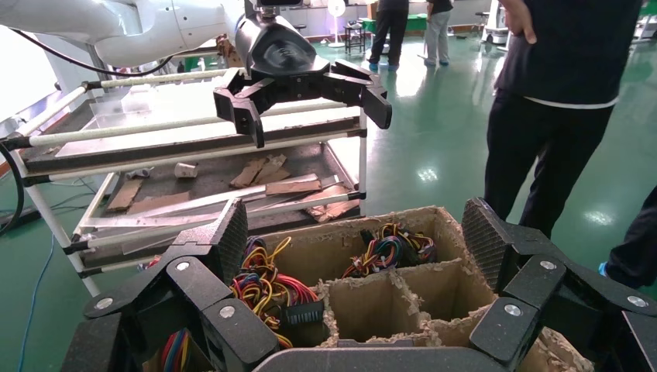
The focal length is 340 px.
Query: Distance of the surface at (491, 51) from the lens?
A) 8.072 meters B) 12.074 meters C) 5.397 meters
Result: C
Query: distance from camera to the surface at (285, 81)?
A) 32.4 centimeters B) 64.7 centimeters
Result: A
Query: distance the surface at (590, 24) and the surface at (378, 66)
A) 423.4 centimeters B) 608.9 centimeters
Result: A
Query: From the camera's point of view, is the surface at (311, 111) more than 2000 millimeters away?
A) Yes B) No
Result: B
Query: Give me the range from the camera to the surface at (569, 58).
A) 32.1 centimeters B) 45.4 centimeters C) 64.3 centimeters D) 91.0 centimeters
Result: D
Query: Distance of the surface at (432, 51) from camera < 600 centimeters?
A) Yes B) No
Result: A
